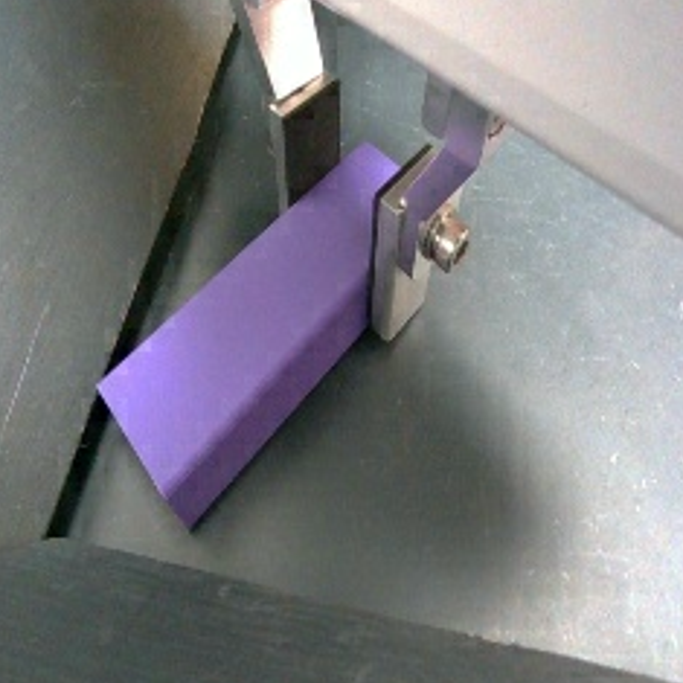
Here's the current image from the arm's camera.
Estimate the camera's range to pixel <414, 108>. Give it in cm.

19.2 cm

Okay, pixel <510, 408> versus pixel <4, 515>: which one's closer to the camera?

pixel <4, 515>

Tell me the distance from the viewpoint to pixel <600, 370>. Give it in cm.

14.0 cm

Is pixel <13, 600> less than 20 cm out from the lens?

yes

Camera-to-pixel <7, 664> range? Give it in cm.

7.3 cm

Pixel <13, 600> to pixel <358, 74>, how far? Give it in cm.

18.7 cm

How much distance separates the camera from pixel <358, 74>? Give it in cm.

20.3 cm

What is the distance between pixel <600, 370> and pixel <7, 664>, measured point to point? Give it in cm.

15.4 cm

